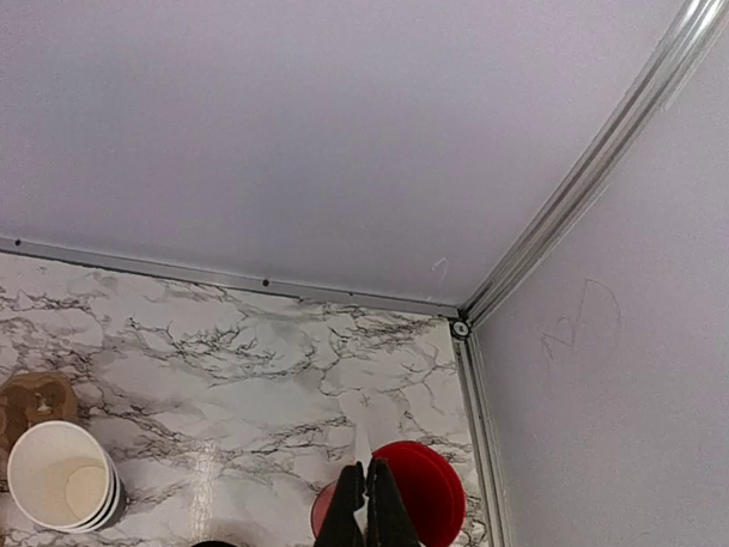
From where this photo was taken, how far away is the surface at x=78, y=530? Round it.
It's roughly 22 centimetres from the lens.
Next, the distance between the surface at x=522, y=431 and the surface at x=220, y=393. Round it.
Somewhere around 41 centimetres.
From the viewpoint of this shot, is the surface at x=522, y=431 under 39 centimetres away?
No.
Checking: how far is the surface at x=78, y=530 from the surface at x=271, y=163? Round it.
~41 centimetres
